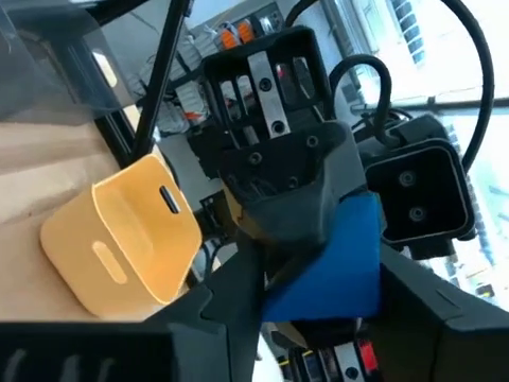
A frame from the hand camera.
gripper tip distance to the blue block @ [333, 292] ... 2.8 cm
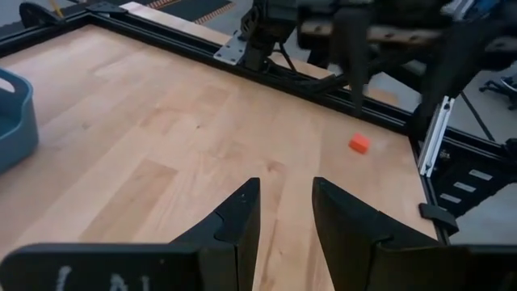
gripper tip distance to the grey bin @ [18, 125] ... 30.8 cm
